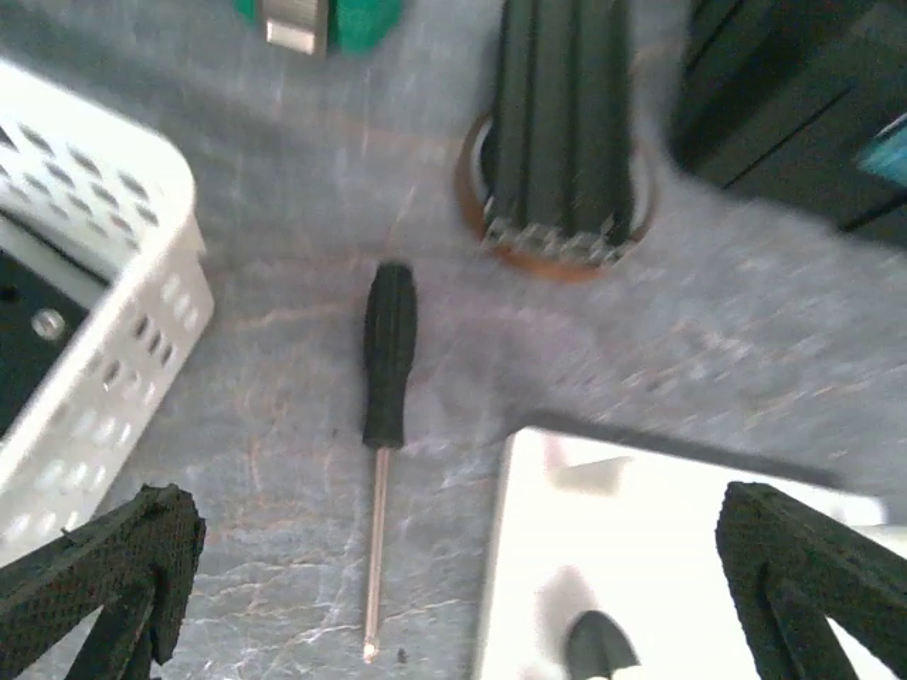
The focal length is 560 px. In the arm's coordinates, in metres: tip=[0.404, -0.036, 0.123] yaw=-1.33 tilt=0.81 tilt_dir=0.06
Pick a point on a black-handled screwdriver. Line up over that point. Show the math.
Black-handled screwdriver: pixel (391, 296)
Going straight down, the gripper lands at: (410, 543)
Error right in the picture ≈ -0.011 m
Error up in the picture ≈ 0.095 m
Picture right, in the arm's axes = (cos(yaw), sin(yaw)) = (cos(-1.33), sin(-1.33)) = (0.238, -0.971)
Picture up, in the arm's axes = (-sin(yaw), cos(yaw)) = (0.971, 0.238)
Move = error right * picture right + error up * picture up = -0.011 * (0.238, -0.971) + 0.095 * (0.971, 0.238) = (0.090, 0.033) m
Target = tip + move = (0.404, -0.036) + (0.090, 0.033) = (0.494, -0.003) m
Length of the move = sqrt(0.090^2 + 0.033^2) = 0.096 m
Already lined up (within 0.02 m)? 0.096 >= 0.02, so no
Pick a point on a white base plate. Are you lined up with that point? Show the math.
White base plate: pixel (605, 524)
Going straight down, the gripper lands at: (410, 543)
Error right in the picture ≈ 0.073 m
Error up in the picture ≈ 0.006 m
Picture right, in the arm's axes = (cos(yaw), sin(yaw)) = (cos(-1.33), sin(-1.33)) = (0.238, -0.971)
Picture up, in the arm's axes = (-sin(yaw), cos(yaw)) = (0.971, 0.238)
Move = error right * picture right + error up * picture up = 0.073 * (0.238, -0.971) + 0.006 * (0.971, 0.238) = (0.023, -0.069) m
Target = tip + move = (0.404, -0.036) + (0.023, -0.069) = (0.427, -0.105) m
Length of the move = sqrt(0.023^2 + (-0.069)^2) = 0.073 m
Lined up (within 0.02 m)? 0.073 >= 0.02, so no
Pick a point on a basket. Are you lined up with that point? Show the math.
Basket: pixel (102, 187)
Going straight down, the gripper lands at: (410, 543)
Error right in the picture ≈ -0.104 m
Error up in the picture ≈ 0.105 m
Picture right, in the arm's axes = (cos(yaw), sin(yaw)) = (cos(-1.33), sin(-1.33)) = (0.238, -0.971)
Picture up, in the arm's axes = (-sin(yaw), cos(yaw)) = (0.971, 0.238)
Move = error right * picture right + error up * picture up = -0.104 * (0.238, -0.971) + 0.105 * (0.971, 0.238) = (0.077, 0.126) m
Target = tip + move = (0.404, -0.036) + (0.077, 0.126) = (0.481, 0.090) m
Length of the move = sqrt(0.077^2 + 0.126^2) = 0.148 m
Lined up (within 0.02 m)? 0.148 >= 0.02, so no
